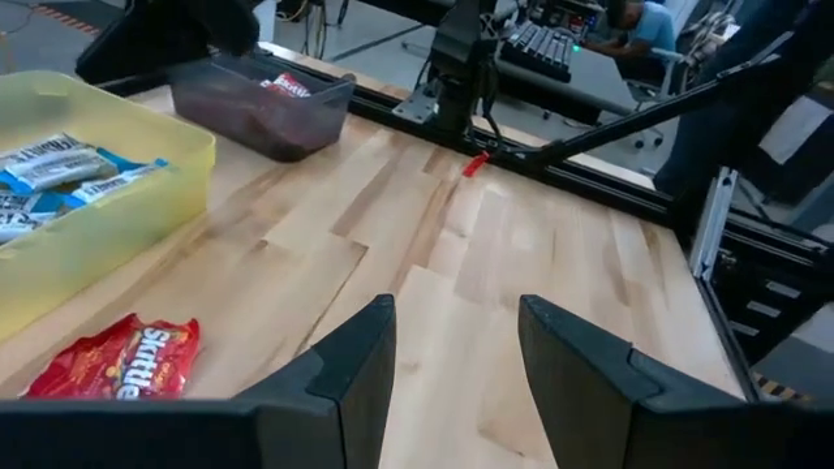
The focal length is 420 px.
Determine the vertical component, in the gripper camera image, of the red candy packet at (125, 364)'s offset from the gripper's pointing line.
9.7 centimetres down
For alignment with the red candy packet at (125, 364), is a rightward move of the end effector required? Reply YES or NO.
NO
How far past the fingertips, in the pointing direction, is the red candy packet at (125, 364)?
~10.7 centimetres
